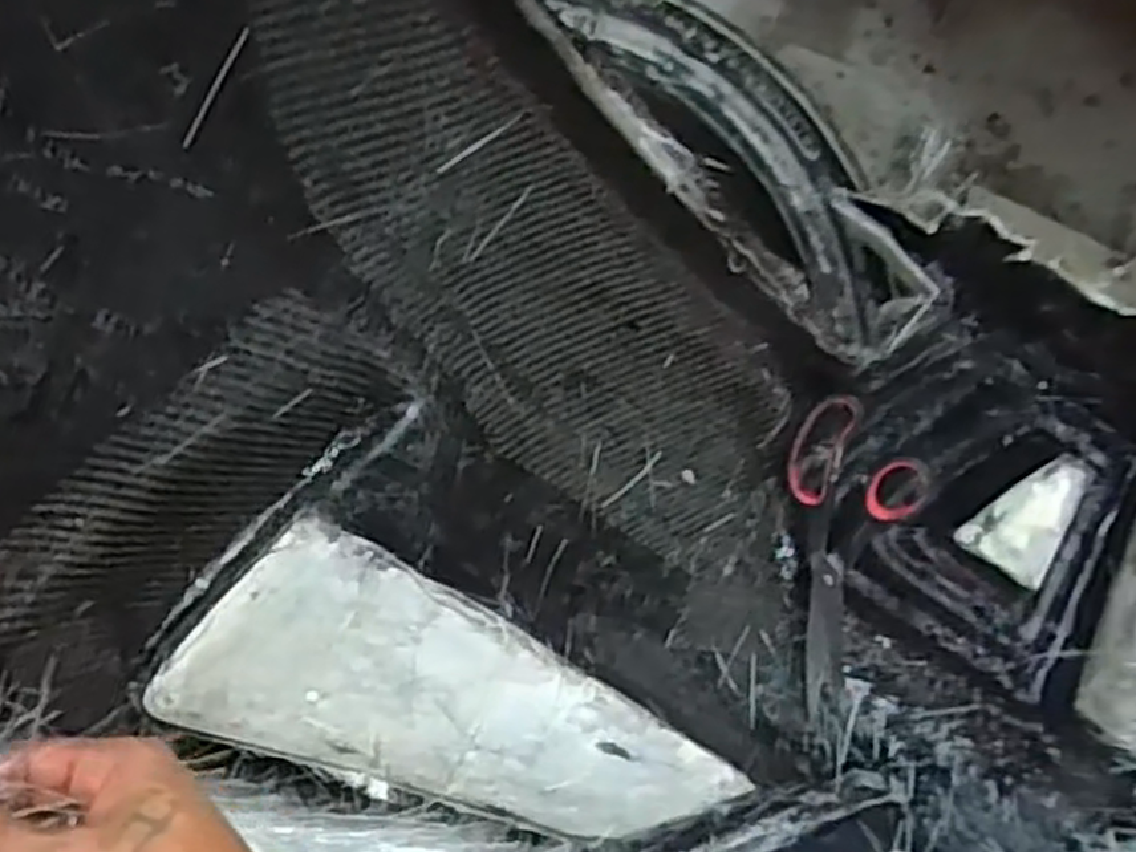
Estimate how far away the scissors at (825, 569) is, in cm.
67.7
